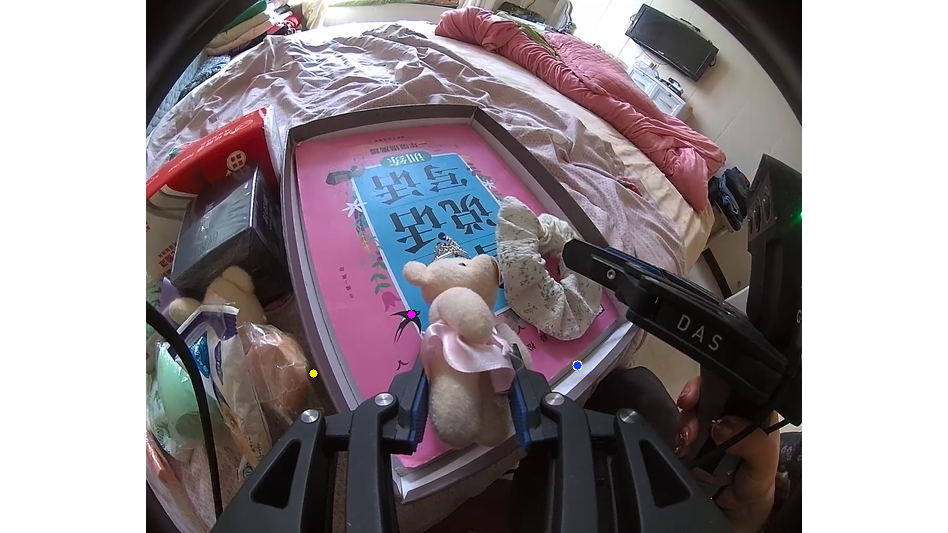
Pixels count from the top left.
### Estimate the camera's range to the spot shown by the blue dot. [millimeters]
I'd estimate 170 millimeters.

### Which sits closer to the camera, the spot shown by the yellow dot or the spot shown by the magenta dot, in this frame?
Looks like the spot shown by the yellow dot.

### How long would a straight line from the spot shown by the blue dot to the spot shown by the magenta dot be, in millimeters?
I'd say 125 millimeters.

